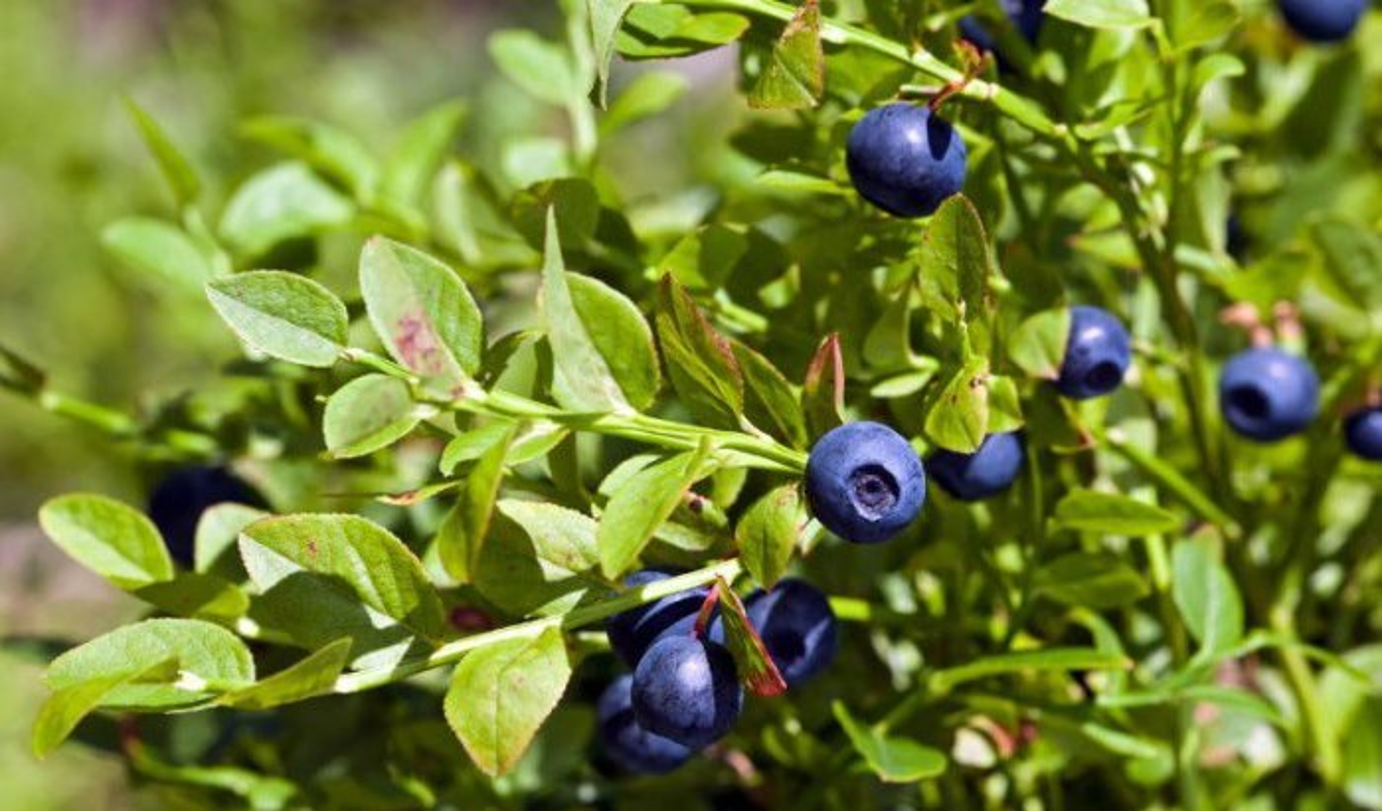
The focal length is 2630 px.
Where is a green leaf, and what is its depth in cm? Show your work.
Location: (145, 657)
Endpoints: (48, 669), (254, 661)
Apparent span = sqrt((254 - 48)^2 + (669 - 661)^2) = 206 px
Physical span: about 1.5 cm
Depth = focal length * physical span / apparent span = 2630 * 1.5 / 206 = 19.2 cm
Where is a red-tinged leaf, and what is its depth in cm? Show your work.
Location: (698, 359)
Endpoints: (663, 277), (732, 426)
Apparent span = sqrt((732 - 663)^2 + (426 - 277)^2) = 164 px
Physical span: about 1.2 cm
Depth = focal length * physical span / apparent span = 2630 * 1.2 / 164 = 19.2 cm
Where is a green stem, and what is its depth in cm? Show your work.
Location: (609, 422)
Endpoints: (348, 359), (803, 461)
Apparent span = sqrt((803 - 348)^2 + (461 - 359)^2) = 466 px
Physical span: about 3.5 cm
Depth = focal length * physical span / apparent span = 2630 * 3.5 / 466 = 19.8 cm
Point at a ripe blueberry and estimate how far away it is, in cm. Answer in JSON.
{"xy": [864, 481], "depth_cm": 18.8}
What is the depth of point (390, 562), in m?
0.20
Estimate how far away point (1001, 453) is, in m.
0.21
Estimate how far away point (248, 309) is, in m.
0.19
